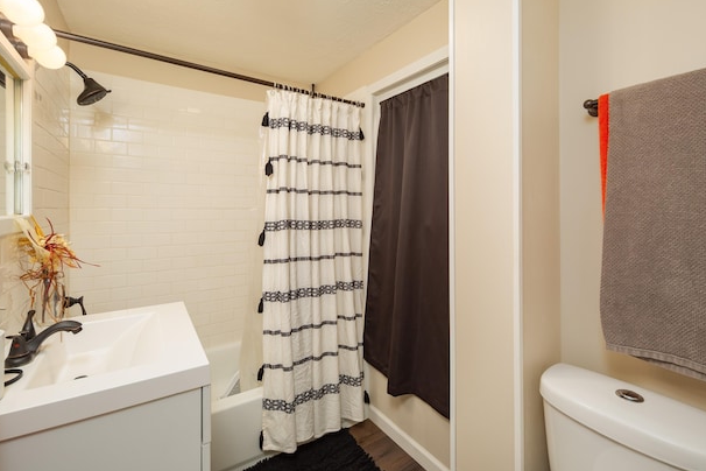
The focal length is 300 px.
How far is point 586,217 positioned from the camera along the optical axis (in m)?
0.99

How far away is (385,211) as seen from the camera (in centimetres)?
188

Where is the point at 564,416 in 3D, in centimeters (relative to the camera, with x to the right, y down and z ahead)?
(57, 49, 81)

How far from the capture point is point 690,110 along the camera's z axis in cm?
69

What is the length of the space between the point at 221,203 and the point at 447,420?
2.02 meters

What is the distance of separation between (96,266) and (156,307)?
0.78m

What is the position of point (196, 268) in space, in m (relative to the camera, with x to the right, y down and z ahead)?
(-1.14, 0.24, 2.21)

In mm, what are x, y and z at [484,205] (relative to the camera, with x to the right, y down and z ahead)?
(420, -95, 966)

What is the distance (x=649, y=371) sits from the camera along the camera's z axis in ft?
2.83

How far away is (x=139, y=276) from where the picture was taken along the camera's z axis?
203 centimetres

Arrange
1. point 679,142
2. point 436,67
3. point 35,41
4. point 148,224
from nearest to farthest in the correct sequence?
1. point 679,142
2. point 35,41
3. point 436,67
4. point 148,224

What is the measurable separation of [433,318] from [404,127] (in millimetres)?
1062

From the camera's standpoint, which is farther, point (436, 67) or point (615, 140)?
point (436, 67)

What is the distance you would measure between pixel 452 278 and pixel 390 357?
83 cm

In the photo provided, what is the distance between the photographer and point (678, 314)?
70cm

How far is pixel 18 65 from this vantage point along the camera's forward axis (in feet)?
3.13

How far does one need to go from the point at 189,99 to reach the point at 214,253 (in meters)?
1.11

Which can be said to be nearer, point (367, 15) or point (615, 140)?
point (615, 140)

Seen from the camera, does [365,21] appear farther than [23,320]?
Yes

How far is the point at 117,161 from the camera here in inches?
76.7

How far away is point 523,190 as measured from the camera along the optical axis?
899mm

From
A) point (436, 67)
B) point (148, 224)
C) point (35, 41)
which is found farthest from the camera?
point (148, 224)

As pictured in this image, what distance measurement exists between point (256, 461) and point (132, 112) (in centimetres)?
224
